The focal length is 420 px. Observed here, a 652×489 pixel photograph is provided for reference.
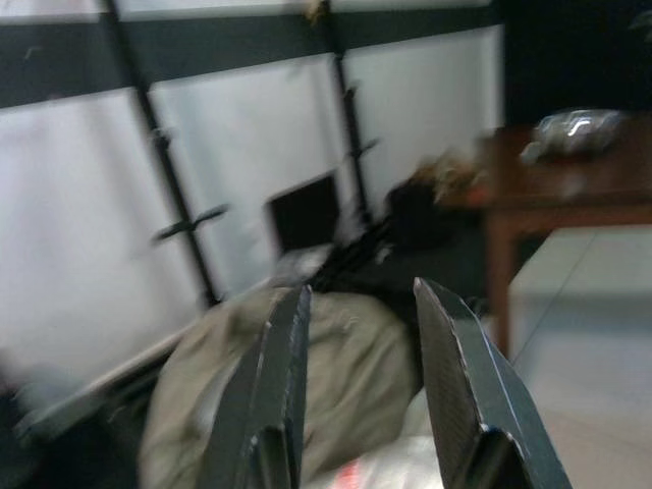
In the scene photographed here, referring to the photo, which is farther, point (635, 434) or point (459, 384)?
point (635, 434)

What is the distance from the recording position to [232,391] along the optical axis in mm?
75

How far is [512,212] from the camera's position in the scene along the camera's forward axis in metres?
0.87

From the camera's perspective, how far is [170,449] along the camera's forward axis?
0.77 m

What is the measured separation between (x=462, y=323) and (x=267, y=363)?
0.130 ft

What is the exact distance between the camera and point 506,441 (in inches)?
2.52

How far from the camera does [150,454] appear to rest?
76.6 cm

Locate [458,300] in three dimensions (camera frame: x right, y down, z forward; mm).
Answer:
(30, 13, 97)

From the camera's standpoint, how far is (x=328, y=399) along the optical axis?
786mm

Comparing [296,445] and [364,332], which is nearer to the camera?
[296,445]

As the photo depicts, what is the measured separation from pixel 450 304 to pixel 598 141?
1.10 meters

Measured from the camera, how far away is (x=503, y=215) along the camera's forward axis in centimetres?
88.0

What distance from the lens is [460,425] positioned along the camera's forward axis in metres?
0.07

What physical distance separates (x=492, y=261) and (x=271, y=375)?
0.92 m

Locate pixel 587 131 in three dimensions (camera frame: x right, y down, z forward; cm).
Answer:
(59.9, -25.8, 95.8)

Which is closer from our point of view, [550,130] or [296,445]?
[296,445]

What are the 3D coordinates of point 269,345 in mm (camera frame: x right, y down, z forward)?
(-12, 20, 82)

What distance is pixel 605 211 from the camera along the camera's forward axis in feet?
2.71

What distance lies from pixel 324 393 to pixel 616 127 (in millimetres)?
897

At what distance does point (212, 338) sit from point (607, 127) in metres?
1.02

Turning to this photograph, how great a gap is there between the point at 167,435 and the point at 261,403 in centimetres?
83.5
